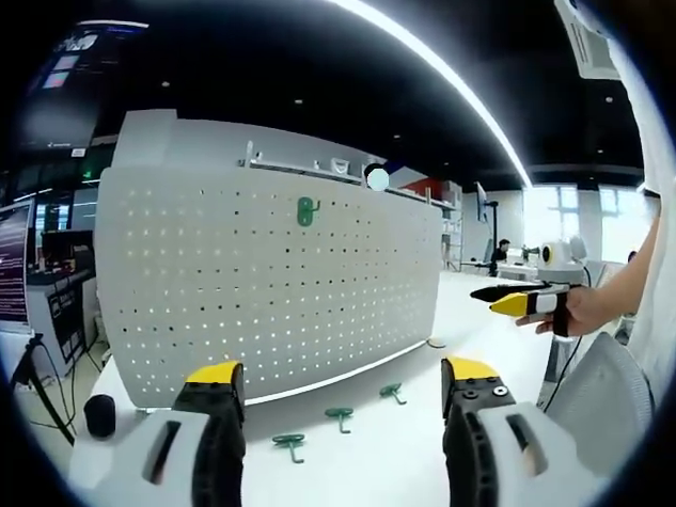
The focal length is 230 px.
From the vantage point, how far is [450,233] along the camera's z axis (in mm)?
4466

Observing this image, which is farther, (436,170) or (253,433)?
(436,170)

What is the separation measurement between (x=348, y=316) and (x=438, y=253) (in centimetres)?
31.7

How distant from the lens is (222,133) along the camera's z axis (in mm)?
2305

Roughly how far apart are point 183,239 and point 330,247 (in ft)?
0.743

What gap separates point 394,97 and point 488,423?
295.8 cm

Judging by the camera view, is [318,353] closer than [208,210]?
No

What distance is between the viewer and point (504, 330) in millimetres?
573

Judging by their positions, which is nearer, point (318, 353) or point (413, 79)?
point (318, 353)

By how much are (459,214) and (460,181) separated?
767mm

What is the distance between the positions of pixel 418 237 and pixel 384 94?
2.504m

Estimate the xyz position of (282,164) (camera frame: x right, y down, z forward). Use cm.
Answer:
(-60.2, -96.0, 226.6)

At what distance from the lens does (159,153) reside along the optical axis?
1746mm

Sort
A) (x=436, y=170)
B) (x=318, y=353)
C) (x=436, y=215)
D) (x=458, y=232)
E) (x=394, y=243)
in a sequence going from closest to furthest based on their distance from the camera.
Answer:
(x=318, y=353), (x=394, y=243), (x=436, y=215), (x=436, y=170), (x=458, y=232)

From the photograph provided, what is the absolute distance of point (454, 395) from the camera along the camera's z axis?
6.8 cm

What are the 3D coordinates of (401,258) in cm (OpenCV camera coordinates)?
(13.5, 1.1, 47.1)

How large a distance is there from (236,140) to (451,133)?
10.135ft

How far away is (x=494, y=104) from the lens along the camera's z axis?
1878 millimetres

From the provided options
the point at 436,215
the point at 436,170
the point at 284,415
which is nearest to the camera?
the point at 284,415

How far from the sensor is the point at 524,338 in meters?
0.481

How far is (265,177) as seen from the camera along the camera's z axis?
29.8cm

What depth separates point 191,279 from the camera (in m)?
0.251

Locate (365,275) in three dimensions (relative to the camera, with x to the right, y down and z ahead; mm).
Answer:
(51, 42, 417)
